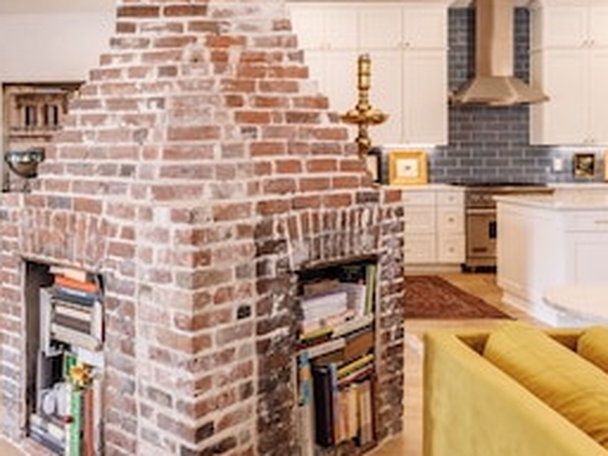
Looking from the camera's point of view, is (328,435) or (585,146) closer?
(328,435)

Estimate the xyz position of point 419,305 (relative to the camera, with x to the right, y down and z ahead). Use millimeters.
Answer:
(909, 608, 5572)

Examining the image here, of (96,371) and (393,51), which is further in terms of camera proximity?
(393,51)

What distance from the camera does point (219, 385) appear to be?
7.30 ft

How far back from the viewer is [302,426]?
8.51 ft

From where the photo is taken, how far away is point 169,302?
2.20m

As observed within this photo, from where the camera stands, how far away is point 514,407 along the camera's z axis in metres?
1.55

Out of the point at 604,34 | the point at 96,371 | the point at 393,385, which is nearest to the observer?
the point at 96,371

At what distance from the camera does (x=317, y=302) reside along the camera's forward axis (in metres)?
2.67

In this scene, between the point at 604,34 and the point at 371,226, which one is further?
the point at 604,34

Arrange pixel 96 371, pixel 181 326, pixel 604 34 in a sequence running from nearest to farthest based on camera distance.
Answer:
pixel 181 326
pixel 96 371
pixel 604 34

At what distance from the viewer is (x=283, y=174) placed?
2479 millimetres

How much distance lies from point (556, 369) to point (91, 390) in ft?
5.48

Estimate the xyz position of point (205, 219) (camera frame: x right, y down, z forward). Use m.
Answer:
(-0.31, -0.03, 2.17)

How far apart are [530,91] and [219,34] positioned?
5313 millimetres

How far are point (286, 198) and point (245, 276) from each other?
336 mm

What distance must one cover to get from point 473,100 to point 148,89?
5.20 meters

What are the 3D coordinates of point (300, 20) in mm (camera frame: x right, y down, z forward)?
(-44, -2140, 7092)

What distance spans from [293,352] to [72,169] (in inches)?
42.6

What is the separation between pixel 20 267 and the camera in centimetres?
288

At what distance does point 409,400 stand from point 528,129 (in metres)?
4.87

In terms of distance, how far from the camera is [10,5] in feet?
23.4

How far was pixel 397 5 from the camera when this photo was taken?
23.4 ft
